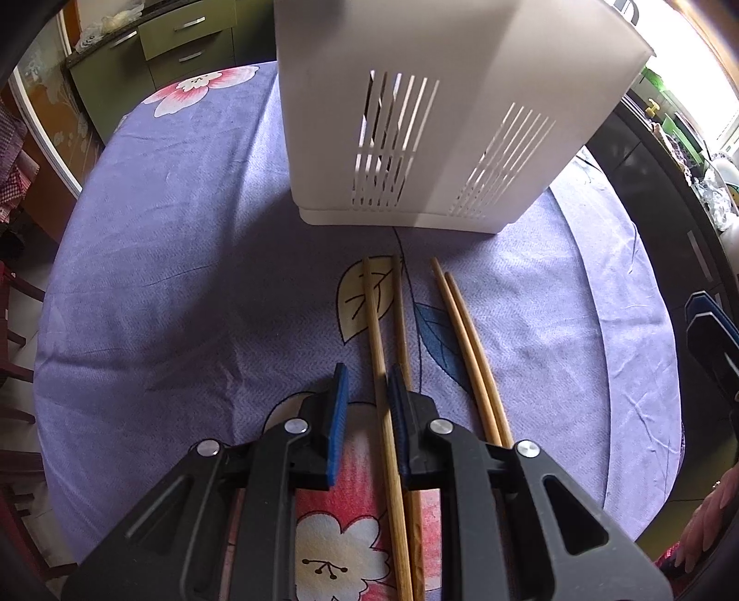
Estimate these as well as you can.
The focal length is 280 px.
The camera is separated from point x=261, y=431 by 11.5 cm.
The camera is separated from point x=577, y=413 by 13.6 cm.
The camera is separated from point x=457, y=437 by 7.2 cm.
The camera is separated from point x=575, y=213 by 20.0 cm.
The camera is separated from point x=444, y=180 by 12.1 cm.
